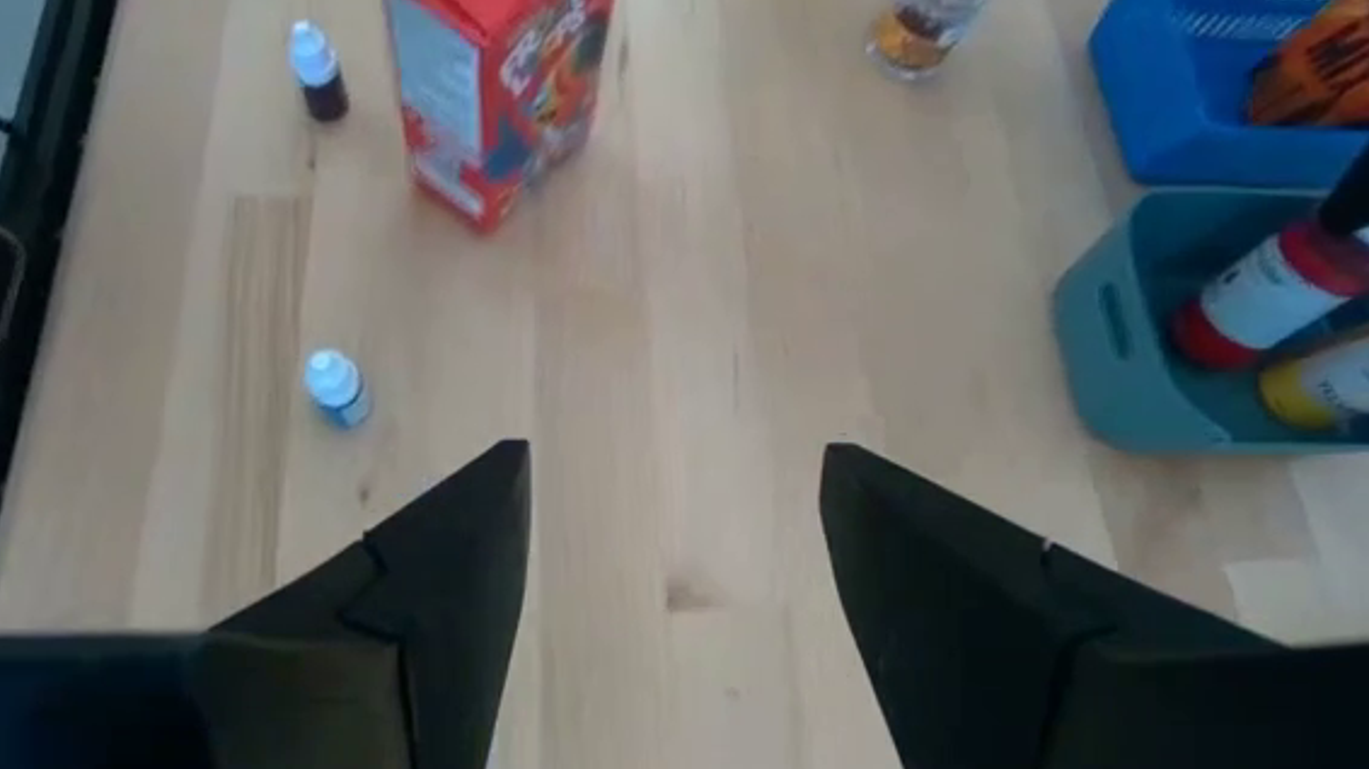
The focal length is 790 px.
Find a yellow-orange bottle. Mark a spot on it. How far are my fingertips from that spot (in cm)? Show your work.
Where the fingertips would meet: pixel (687, 479), depth: about 10.9 cm
Yellow-orange bottle: pixel (1326, 385), depth: about 32.3 cm
Forward = object depth - fingertip depth = 32.3 - 10.9 = 21.4 cm
Right of the fingertips: about 28.6 cm
Down from the fingertips: about -0.2 cm
Total distance = sqrt(forward^2 + right^2 + down^2) = sqrt(21.4^2 + 28.6^2 + (-0.2)^2) = 35.7 cm
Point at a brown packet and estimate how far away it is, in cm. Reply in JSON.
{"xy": [1321, 81], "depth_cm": 37.8}
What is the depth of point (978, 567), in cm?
7.0
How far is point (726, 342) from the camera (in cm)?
33.3
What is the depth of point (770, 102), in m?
0.38
